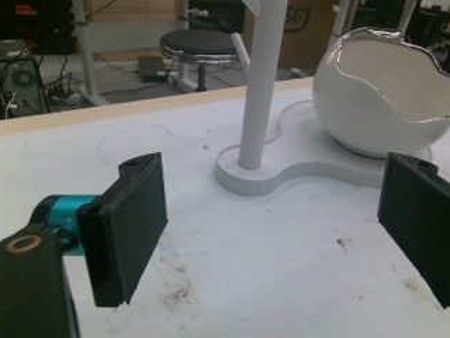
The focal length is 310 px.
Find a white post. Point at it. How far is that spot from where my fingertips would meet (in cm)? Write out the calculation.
Where the fingertips would meet: pixel (272, 189), depth ≈ 11.4 cm
White post: pixel (269, 21), depth ≈ 20.0 cm
Ahead = object depth - fingertip depth = 20.0 - 11.4 = 8.6 cm
Right of the fingertips ≈ 0.5 cm
Down from the fingertips ≈ -10.4 cm
Straight-line distance = √(ahead² + right² + down²) = √(8.6² + 0.5² + (-10.4)²) = 13.5 cm
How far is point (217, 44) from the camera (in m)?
1.112
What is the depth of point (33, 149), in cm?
27.0
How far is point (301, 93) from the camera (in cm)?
46.4
